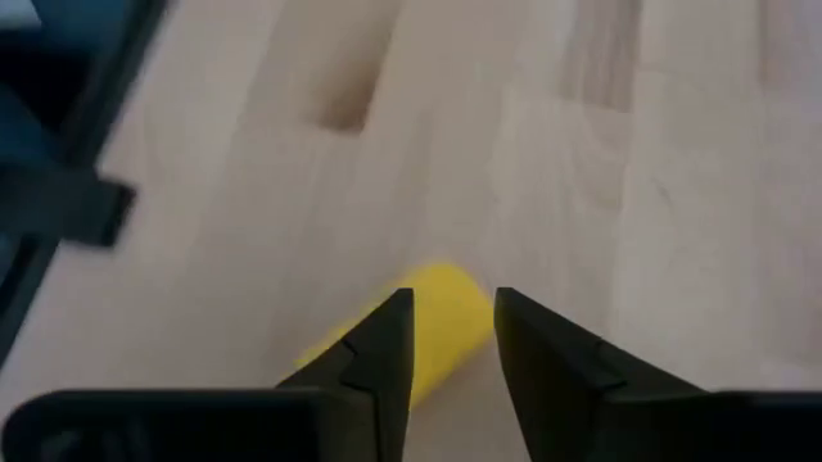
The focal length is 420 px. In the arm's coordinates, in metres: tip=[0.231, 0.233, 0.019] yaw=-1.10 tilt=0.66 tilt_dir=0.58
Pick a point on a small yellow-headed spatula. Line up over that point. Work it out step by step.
Small yellow-headed spatula: pixel (437, 320)
Spot straight below the gripper: (453, 313)
Offset right in the image ~ -0.005 m
Offset up in the image ~ -0.002 m
Image right, in the arm's axes = (cos(yaw), sin(yaw)) = (cos(-1.10), sin(-1.10)) = (0.454, -0.891)
Image up, in the arm's axes = (-sin(yaw), cos(yaw)) = (0.891, 0.454)
Move = offset right * image right + offset up * image up = -0.005 * (0.454, -0.891) + (-0.002) * (0.891, 0.454) = (-0.004, 0.004) m
New position = tip + move = (0.231, 0.233) + (-0.004, 0.004) = (0.227, 0.237) m
Length of the move = sqrt((-0.004)**2 + 0.004**2) = 0.006 m
Lined up before the move (within 0.02 m)? 0.006 < 0.02, so yes
